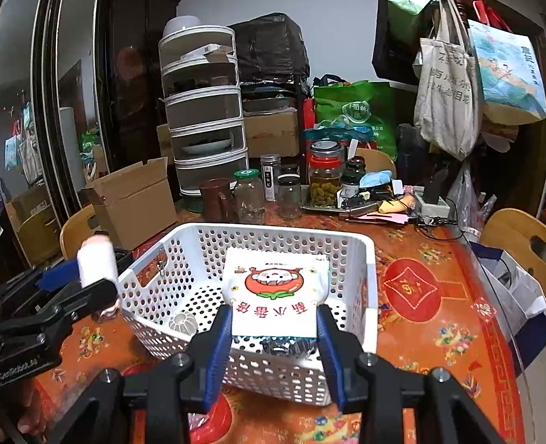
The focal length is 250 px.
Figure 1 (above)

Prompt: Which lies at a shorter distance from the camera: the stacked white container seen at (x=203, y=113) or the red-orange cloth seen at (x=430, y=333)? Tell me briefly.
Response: Pretty sure it's the red-orange cloth.

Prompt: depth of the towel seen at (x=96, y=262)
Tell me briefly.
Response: Roughly 162 millimeters.

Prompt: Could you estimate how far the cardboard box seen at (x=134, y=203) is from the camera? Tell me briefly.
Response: Its depth is about 577 millimeters.

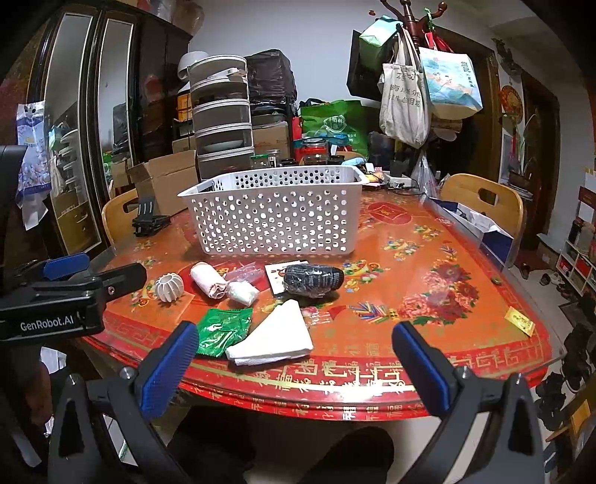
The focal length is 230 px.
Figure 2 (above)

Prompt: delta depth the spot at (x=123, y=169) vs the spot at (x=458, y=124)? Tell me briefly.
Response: Something like 579 millimeters.

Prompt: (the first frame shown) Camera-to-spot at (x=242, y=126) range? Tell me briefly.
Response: 739 millimeters from the camera.

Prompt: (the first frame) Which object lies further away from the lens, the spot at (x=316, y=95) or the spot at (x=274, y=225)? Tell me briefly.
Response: the spot at (x=316, y=95)

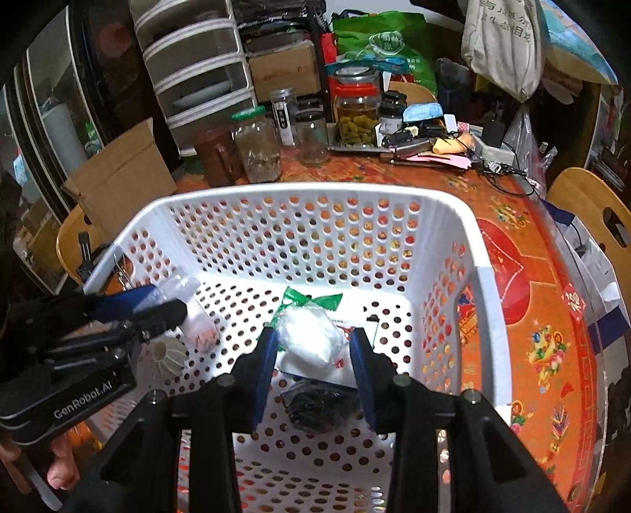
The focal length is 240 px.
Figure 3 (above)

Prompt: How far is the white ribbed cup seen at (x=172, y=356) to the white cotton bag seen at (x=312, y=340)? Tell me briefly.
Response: Just about 174 millimeters.

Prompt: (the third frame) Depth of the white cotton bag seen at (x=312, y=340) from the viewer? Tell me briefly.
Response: I'd estimate 116 millimeters.

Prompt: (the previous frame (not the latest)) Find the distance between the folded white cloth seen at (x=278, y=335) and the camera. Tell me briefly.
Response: Its depth is about 210 millimeters.

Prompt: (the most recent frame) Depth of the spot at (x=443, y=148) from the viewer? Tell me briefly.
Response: Somewhere near 380 millimeters.

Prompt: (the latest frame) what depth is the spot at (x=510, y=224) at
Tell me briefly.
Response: 282 millimeters.

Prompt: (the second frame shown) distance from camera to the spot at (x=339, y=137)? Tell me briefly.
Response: The depth is 1156 millimeters.

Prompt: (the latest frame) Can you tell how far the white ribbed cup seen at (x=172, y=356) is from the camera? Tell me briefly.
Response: Close to 204 millimeters.

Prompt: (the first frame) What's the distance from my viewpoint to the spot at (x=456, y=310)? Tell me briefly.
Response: 319 millimeters from the camera.

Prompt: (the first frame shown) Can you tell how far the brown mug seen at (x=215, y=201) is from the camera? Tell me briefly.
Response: I'd say 647 millimeters.

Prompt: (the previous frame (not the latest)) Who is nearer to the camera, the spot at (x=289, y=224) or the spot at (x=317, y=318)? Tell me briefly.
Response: The spot at (x=317, y=318), it seems.

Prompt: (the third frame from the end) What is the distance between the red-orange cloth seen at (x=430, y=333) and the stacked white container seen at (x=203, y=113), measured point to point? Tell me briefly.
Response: That's roughly 731 millimeters.

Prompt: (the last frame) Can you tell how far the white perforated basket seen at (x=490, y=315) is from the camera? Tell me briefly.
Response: Looks like 88 millimeters.

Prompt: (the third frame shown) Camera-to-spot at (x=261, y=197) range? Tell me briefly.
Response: Roughly 192 millimeters from the viewpoint.

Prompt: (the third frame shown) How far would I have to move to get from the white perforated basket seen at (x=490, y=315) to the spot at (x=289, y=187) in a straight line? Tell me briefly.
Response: Around 160 millimeters, point to point.

